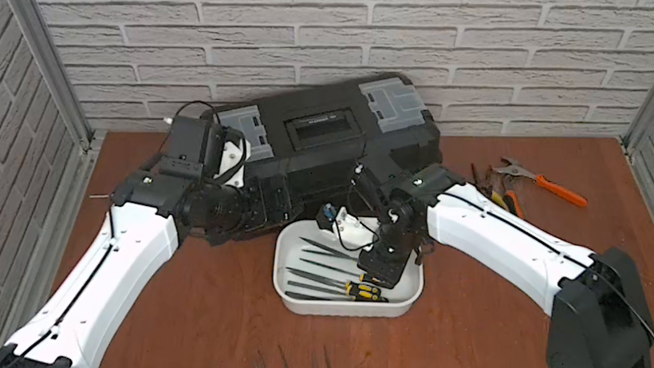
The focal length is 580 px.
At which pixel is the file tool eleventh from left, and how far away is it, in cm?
(359, 294), 97.0 cm
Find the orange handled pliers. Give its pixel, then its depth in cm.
(509, 170), 116.6 cm
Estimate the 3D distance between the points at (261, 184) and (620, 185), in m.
0.792
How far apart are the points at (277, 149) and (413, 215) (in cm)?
35.6
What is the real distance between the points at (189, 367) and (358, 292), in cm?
29.7
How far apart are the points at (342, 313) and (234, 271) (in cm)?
21.0
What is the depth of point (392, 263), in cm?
82.1
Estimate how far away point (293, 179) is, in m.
0.941
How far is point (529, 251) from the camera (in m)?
0.588
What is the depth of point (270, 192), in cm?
75.2
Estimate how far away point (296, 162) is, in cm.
96.2
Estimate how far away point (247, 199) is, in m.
0.735
